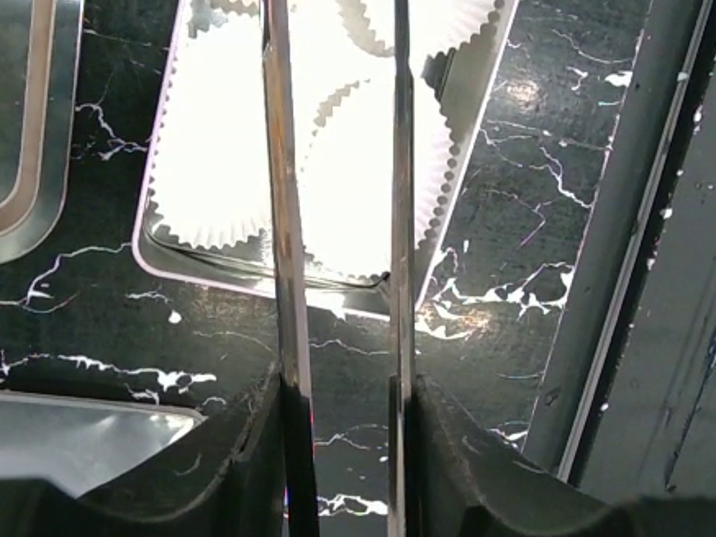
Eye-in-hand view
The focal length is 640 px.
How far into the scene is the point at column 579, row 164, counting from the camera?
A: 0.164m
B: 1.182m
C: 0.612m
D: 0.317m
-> D
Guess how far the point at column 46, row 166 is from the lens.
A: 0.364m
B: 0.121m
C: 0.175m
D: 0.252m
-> D
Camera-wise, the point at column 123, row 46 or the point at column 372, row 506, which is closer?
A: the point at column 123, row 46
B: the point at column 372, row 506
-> A
